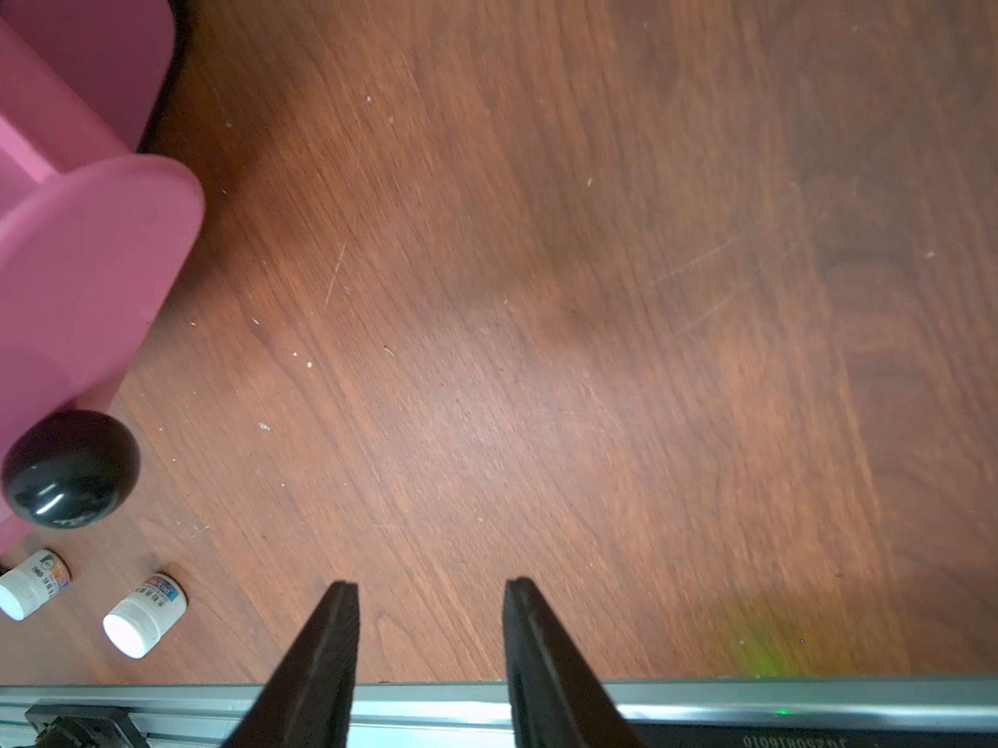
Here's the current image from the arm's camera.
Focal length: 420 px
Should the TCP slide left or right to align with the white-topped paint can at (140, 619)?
left
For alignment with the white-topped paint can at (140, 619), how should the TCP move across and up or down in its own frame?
left 18.7 cm, then down 15.9 cm
